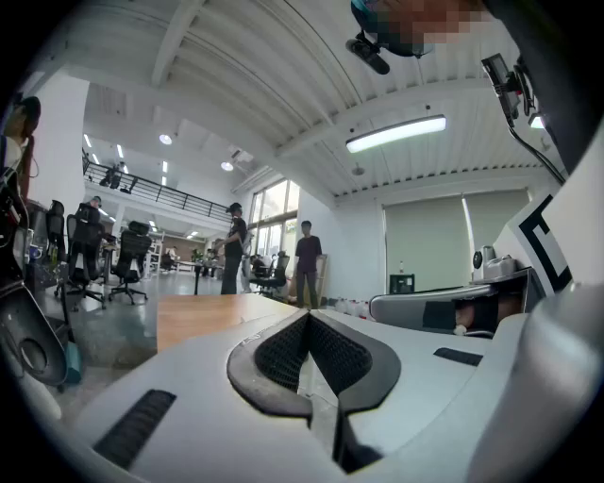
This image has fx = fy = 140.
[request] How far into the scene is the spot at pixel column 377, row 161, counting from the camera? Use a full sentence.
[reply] The depth of the spot at pixel column 377, row 161 is 7.0 ft.
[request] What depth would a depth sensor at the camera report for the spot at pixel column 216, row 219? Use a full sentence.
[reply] The distance from the camera to the spot at pixel column 216, row 219 is 20.6 ft.
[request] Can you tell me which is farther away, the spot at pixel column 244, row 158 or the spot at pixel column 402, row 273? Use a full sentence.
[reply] Of the two, the spot at pixel column 244, row 158 and the spot at pixel column 402, row 273, the farther is the spot at pixel column 244, row 158.
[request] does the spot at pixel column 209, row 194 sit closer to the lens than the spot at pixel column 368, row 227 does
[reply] no
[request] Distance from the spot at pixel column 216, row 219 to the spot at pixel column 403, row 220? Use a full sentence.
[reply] The straight-line distance between the spot at pixel column 403, row 220 and the spot at pixel column 216, row 219 is 24.2 ft.
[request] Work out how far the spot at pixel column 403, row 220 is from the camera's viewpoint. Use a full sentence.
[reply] The depth of the spot at pixel column 403, row 220 is 8.7 ft.
